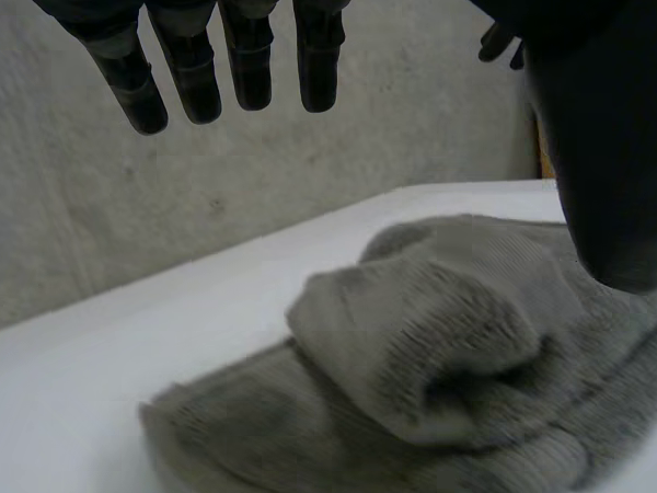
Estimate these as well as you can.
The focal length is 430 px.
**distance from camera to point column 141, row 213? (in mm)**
621 mm

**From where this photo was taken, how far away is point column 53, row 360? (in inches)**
16.1 in

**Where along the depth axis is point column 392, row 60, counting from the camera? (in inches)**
35.3 in

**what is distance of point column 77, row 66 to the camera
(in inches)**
21.9 in

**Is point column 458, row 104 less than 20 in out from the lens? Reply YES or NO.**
NO

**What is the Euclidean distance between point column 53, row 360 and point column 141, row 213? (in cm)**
26.4 cm

